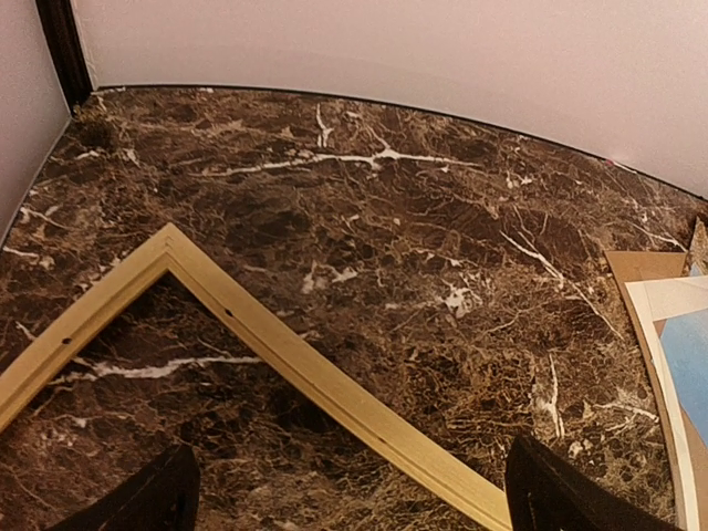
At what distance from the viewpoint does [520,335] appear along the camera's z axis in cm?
28.4

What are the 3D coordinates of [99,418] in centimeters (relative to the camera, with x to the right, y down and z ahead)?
(-16.0, 9.9, 19.9)

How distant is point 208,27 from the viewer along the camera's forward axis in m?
0.34

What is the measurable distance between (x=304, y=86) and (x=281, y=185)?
17.4 cm

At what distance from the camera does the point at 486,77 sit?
1.299 feet

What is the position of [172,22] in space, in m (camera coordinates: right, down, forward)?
(-0.190, -0.269, 0.328)

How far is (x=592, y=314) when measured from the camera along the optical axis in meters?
0.31

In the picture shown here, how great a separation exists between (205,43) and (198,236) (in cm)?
24.3

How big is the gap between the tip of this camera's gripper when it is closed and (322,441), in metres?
0.14

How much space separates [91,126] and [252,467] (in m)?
0.37

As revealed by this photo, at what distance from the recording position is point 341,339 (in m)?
0.26

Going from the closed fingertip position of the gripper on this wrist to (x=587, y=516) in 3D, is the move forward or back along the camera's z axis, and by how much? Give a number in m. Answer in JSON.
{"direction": "back", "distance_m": 0.040}

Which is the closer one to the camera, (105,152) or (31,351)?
(31,351)

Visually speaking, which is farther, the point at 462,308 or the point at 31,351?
the point at 462,308

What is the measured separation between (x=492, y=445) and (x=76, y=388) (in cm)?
29.1

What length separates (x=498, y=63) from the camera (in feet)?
1.24

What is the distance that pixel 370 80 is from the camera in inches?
16.05

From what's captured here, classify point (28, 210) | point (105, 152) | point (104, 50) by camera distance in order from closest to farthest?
point (28, 210), point (105, 152), point (104, 50)

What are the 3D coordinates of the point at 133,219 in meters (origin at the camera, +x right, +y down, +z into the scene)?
(-0.174, -0.039, 0.278)

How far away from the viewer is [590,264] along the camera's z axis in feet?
1.12

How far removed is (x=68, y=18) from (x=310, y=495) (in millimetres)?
528

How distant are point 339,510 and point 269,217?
0.22 metres

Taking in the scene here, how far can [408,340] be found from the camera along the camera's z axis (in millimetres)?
267

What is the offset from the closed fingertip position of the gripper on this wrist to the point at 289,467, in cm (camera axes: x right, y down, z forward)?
(-3.6, 6.9, 11.7)

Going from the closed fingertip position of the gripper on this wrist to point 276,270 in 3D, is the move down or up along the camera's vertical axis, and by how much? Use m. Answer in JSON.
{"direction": "up", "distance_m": 0.051}

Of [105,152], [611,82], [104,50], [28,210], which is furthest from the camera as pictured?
[611,82]

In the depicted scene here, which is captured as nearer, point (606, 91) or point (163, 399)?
point (163, 399)
